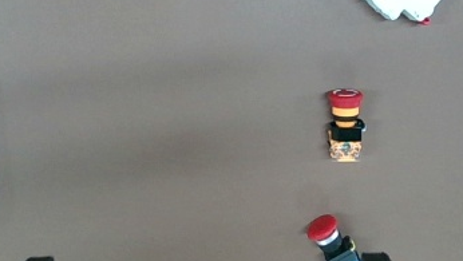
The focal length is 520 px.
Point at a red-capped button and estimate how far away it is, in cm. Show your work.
Location: (324, 226)
Opposite edges: (307, 236), (336, 219)
Apparent size = sqrt((336 - 307)^2 + (236 - 219)^2) = 34 px
True size: about 3.9 cm
Distance = focal length * true size / apparent size = 520 * 3.9 / 34 = 59.6 cm
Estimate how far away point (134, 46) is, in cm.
59.4
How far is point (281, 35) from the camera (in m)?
0.586
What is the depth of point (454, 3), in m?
0.573
